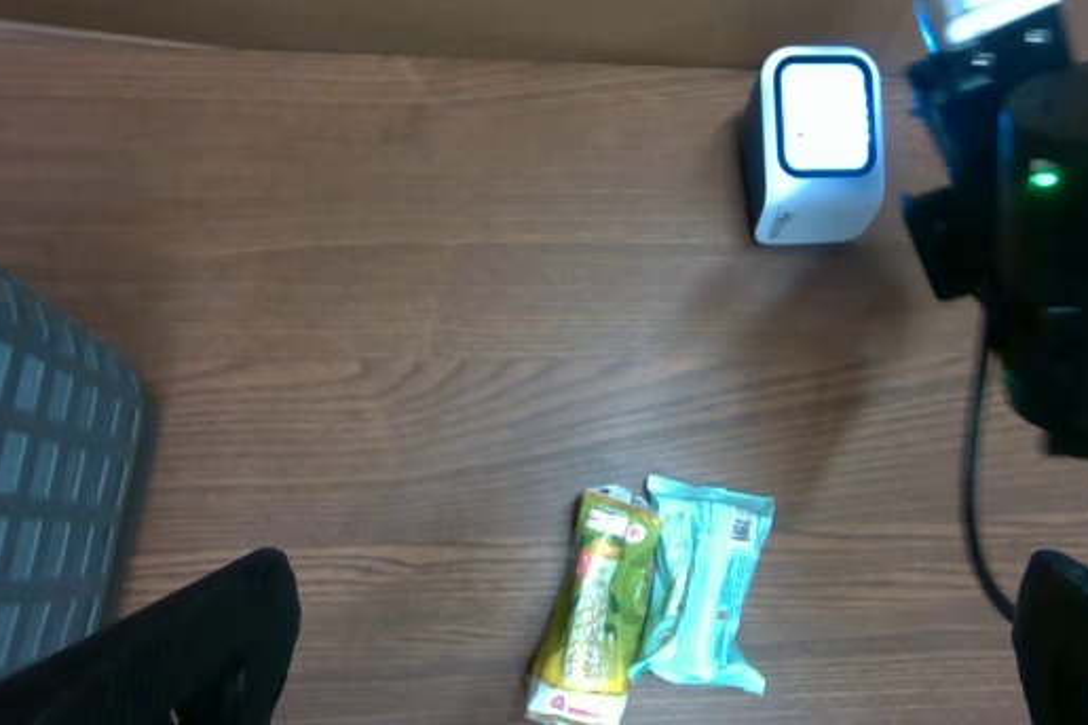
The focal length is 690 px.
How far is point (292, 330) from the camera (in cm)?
47.0
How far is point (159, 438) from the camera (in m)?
0.440
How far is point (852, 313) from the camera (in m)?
0.524
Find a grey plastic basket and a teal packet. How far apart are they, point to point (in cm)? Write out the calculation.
Grey plastic basket: pixel (58, 406), depth ≈ 32.8 cm
Teal packet: pixel (715, 521), depth ≈ 44.5 cm
Offset across the image ≈ 34.0 cm
Depth offset = 44.5 − 32.8 = 11.7 cm
Total distance = √(offset across the image² + depth offset²) = √(34.0² + 11.7²) = 36.0 cm
